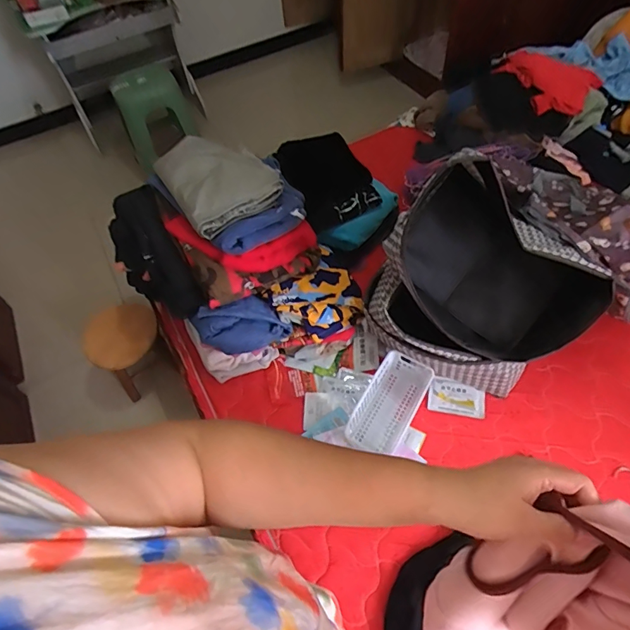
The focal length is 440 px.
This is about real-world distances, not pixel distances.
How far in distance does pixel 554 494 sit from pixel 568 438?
80.4 centimetres

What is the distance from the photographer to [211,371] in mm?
1170

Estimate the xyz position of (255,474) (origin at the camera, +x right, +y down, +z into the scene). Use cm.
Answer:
(-5.1, 13.8, 38.3)

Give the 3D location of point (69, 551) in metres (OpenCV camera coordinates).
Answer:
(-0.126, 0.122, 0.228)

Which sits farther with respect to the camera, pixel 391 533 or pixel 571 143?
pixel 571 143

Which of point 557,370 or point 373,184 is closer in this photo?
point 557,370

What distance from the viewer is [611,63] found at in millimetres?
1471

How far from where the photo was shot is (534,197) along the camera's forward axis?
1008 mm

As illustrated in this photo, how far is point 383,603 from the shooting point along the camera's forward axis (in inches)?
35.19

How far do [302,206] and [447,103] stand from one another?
805mm

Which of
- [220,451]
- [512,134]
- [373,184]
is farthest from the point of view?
[512,134]

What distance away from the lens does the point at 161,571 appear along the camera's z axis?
0.26m

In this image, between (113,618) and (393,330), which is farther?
(393,330)

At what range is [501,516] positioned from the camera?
0.34 meters

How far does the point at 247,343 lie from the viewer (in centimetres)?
112.1

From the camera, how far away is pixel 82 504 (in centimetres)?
26.0

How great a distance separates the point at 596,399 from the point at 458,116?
1.02 m

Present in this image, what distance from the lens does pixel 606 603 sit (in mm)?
360

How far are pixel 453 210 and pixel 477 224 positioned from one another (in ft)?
0.23

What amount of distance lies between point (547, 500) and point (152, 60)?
8.462 feet

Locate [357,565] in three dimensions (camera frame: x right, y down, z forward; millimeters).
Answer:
(91, 532, 939)

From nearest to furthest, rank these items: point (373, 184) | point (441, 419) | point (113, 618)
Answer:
point (113, 618) → point (441, 419) → point (373, 184)

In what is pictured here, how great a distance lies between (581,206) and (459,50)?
2.813ft
